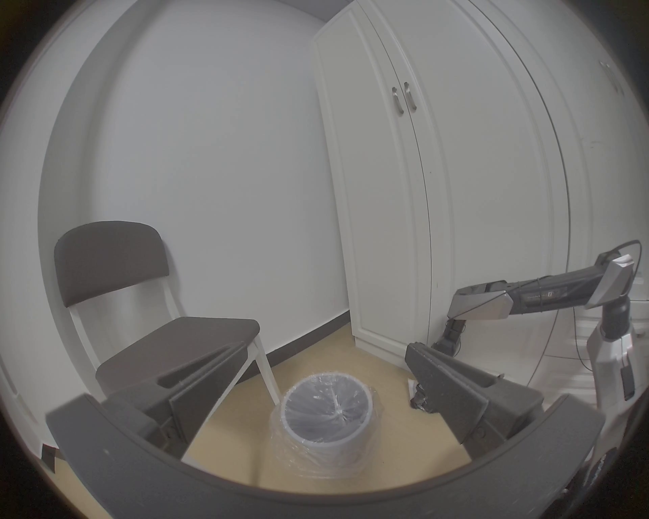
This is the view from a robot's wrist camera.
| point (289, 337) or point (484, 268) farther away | point (289, 337) |
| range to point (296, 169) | 0.833 m |
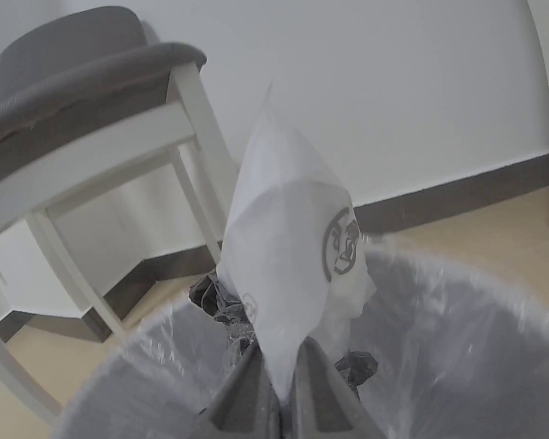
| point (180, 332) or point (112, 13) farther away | point (112, 13) |
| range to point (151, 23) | 0.453 m |
